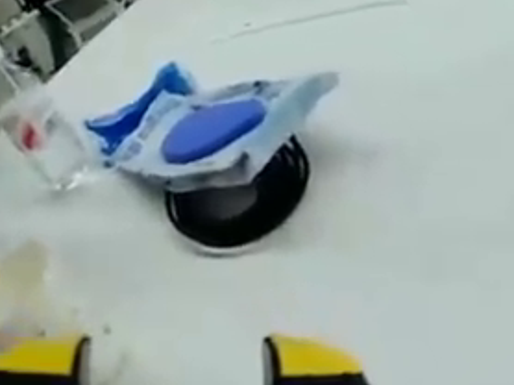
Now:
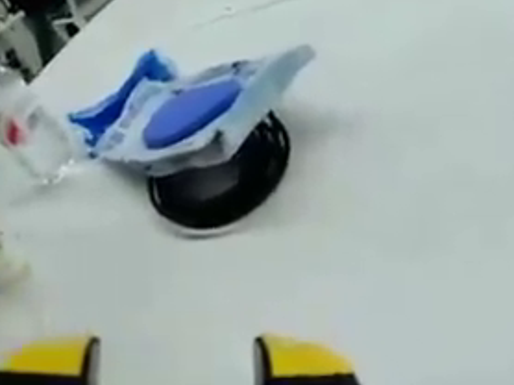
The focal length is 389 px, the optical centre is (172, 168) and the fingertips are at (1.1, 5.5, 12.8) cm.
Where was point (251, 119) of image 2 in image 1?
[274, 142]
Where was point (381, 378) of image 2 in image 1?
out of view
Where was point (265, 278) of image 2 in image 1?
[281, 299]
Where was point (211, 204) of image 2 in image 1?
[230, 224]
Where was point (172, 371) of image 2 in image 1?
out of view
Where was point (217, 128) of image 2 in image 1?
[242, 150]
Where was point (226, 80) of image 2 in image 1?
[247, 99]
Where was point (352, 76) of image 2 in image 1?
[372, 99]
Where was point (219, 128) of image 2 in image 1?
[244, 151]
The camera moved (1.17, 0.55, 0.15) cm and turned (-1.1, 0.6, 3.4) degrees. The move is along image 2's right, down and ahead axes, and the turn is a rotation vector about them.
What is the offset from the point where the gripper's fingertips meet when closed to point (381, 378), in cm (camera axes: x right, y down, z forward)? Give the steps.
In image 1: out of view, so can't triangulate
Depth by eye ≈ 13.3 cm
Right of the camera ≈ 9.1 cm
Down from the camera ≈ 9.2 cm
From the fingertips = (right, down, depth) − fingertips = (9.1, 9.2, 13.3) − (1.1, 5.5, 12.8) = (8.0, 3.7, 0.5) cm
Between the fingers? no
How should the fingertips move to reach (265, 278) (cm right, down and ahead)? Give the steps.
In image 1: (281, 299)
Lens distortion: too large to triangulate
Depth by eye ≈ 20.5 cm
Right of the camera ≈ 5.2 cm
Down from the camera ≈ 6.1 cm
From the fingertips = (right, down, depth) − fingertips = (5.2, 6.1, 20.5) − (1.1, 5.5, 12.8) = (4.1, 0.6, 7.7) cm
Between the fingers? no
